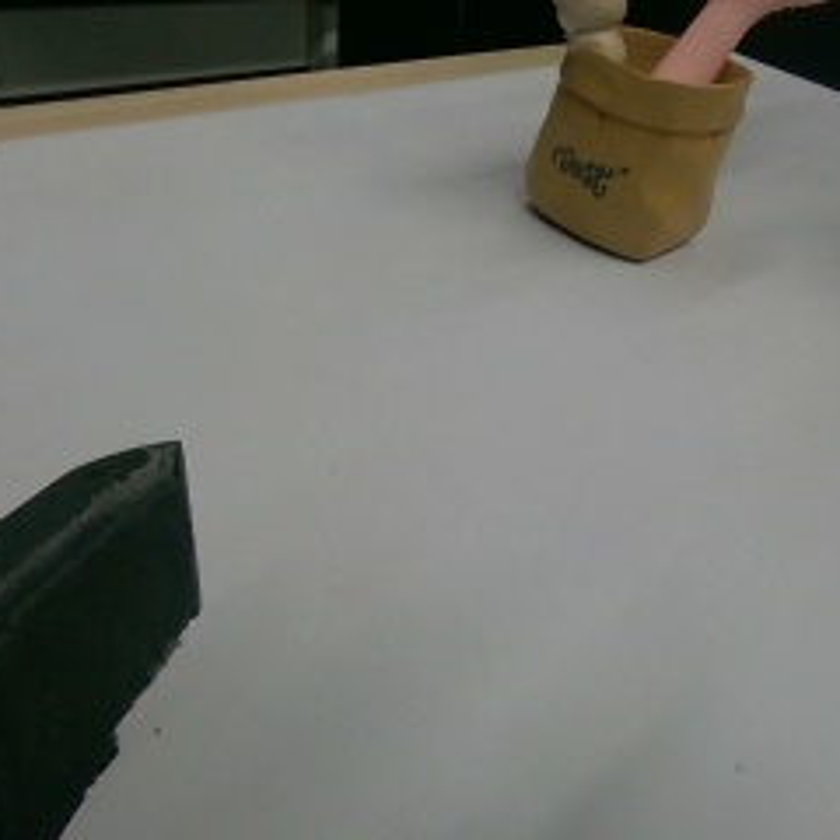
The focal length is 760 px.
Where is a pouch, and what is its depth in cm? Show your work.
Pixel: (638, 155)
Edges: (552, 112), (716, 172)
Size in pixels = √((716 - 552)² + (172 - 112)²) = 175 px
Real size ≈ 7.5 cm
Depth = focal length × real size / size in pixels = 760 × 7.5 / 175 = 32.6 cm
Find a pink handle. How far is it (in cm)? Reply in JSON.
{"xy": [708, 43], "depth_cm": 31.8}
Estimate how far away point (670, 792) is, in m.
0.158
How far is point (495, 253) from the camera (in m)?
0.325
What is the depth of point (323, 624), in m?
0.175
